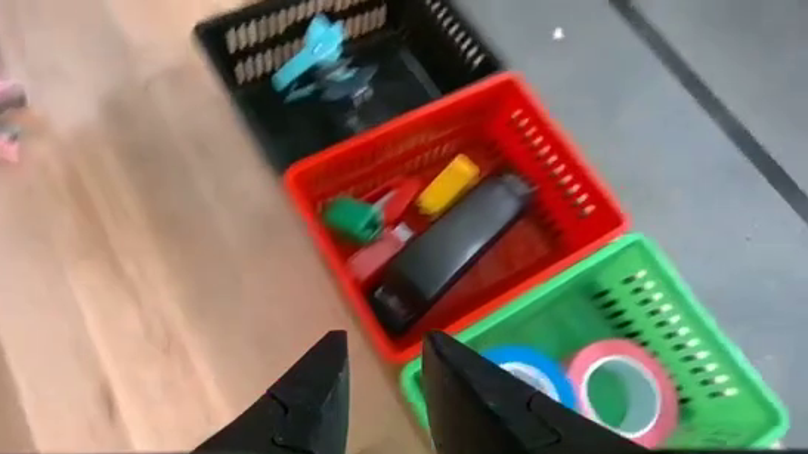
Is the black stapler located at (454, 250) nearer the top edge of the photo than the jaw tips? yes
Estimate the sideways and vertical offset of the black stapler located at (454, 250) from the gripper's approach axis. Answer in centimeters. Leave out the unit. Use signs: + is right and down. 4.3, 2.0
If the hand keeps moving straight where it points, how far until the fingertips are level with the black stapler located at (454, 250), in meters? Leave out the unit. 0.130
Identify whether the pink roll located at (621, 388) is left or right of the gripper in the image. right
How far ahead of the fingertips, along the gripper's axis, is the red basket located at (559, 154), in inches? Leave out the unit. 7.0
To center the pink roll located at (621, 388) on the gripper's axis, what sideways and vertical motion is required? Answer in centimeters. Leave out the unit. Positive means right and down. 14.1, 10.0
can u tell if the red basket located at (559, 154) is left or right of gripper right
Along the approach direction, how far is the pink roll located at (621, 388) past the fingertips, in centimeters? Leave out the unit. 12.8
